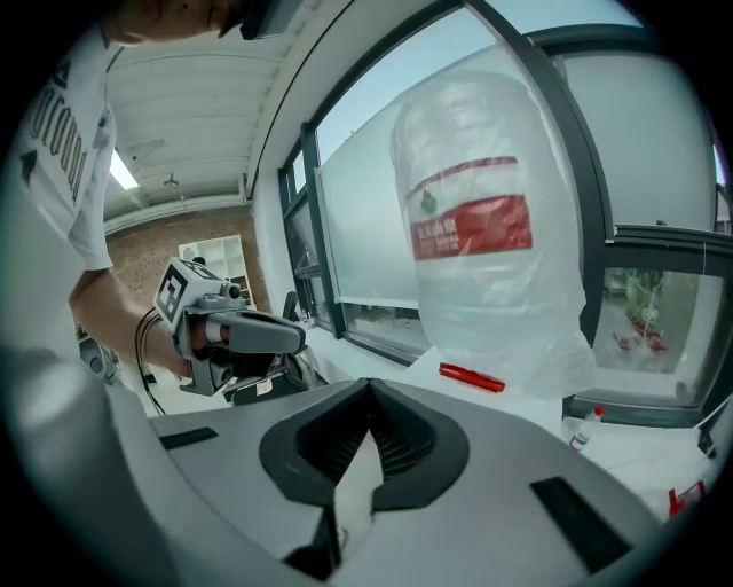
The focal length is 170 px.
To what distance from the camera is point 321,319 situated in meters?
2.266

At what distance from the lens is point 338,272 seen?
159.5 centimetres

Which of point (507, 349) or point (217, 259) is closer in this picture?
point (507, 349)

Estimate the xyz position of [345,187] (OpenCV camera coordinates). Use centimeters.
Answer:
(-18.4, -82.7, 121.1)

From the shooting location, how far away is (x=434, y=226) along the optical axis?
0.647 feet

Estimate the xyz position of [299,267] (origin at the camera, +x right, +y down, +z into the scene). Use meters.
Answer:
(-0.939, -0.355, 2.226)

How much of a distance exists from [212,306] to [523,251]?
0.346 metres

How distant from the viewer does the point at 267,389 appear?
916 millimetres

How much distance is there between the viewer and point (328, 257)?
1596 millimetres

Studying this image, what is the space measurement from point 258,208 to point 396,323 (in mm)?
2690

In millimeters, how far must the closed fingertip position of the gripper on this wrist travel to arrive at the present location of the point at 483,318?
158

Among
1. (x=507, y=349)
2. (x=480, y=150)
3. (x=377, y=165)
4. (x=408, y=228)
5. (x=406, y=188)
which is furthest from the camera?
(x=377, y=165)

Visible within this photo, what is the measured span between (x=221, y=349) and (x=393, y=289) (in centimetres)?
101.2

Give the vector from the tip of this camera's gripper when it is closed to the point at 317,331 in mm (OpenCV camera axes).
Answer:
(-612, 407, 1912)

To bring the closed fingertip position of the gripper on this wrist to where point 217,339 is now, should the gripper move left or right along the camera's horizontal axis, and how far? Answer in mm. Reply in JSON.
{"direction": "left", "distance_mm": 164}

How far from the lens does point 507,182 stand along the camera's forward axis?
0.127 metres

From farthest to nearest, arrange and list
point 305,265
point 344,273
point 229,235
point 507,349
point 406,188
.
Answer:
point 229,235, point 305,265, point 344,273, point 406,188, point 507,349

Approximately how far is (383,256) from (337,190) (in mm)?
726

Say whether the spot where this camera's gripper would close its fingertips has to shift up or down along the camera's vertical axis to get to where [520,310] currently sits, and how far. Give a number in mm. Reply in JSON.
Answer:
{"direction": "up", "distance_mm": 36}

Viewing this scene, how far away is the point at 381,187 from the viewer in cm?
96.4

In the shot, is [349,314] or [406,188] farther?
[349,314]

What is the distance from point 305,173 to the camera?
1408 mm

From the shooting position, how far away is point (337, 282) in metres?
1.649

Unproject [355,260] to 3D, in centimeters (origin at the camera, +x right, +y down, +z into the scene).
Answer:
(-10.6, -26.3, 135.1)

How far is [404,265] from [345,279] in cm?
67.6

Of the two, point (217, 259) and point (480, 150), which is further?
point (217, 259)

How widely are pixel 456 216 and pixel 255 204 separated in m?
3.260
